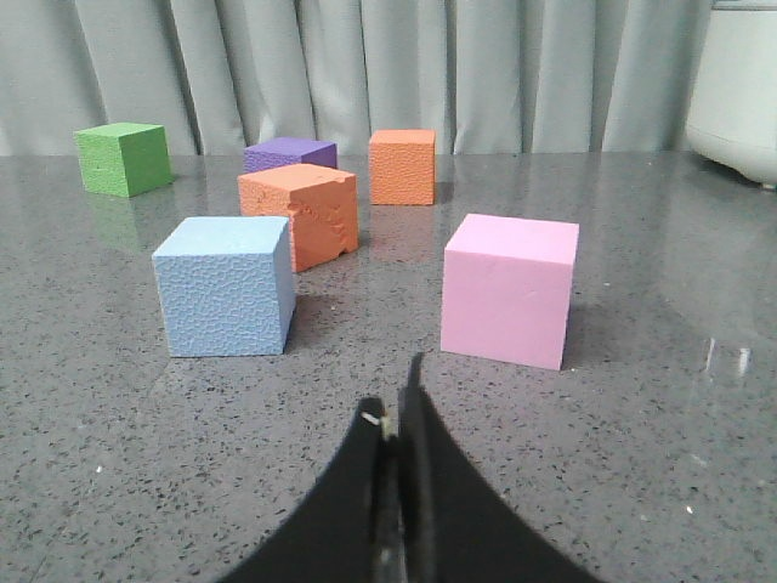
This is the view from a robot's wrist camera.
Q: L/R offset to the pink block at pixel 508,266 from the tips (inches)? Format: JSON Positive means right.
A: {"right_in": 2}
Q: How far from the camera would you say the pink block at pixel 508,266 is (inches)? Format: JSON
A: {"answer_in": 11}
